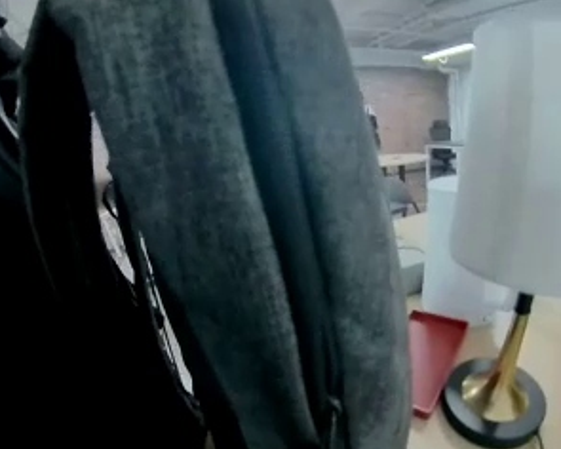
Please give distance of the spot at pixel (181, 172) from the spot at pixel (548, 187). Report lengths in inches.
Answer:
7.4 in
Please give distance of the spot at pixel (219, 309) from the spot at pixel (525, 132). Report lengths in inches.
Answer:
7.4 in
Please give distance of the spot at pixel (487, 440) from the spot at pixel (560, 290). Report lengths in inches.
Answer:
7.5 in
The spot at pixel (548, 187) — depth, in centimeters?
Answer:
13.1 cm
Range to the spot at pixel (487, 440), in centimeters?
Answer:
18.6 cm
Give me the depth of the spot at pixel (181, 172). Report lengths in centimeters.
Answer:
9.3 cm
